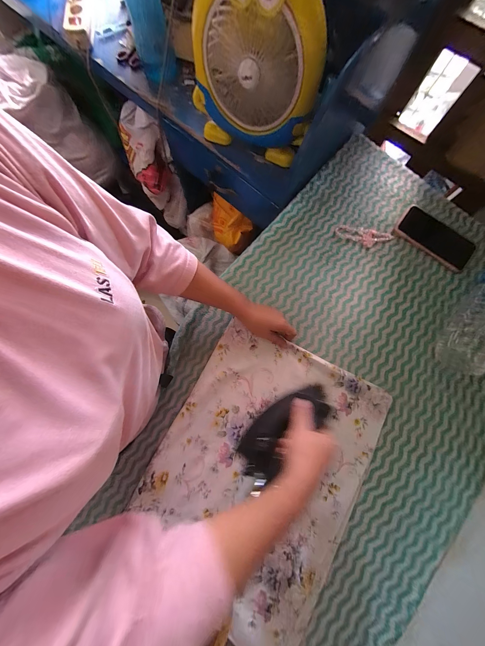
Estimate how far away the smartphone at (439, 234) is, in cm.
49.3
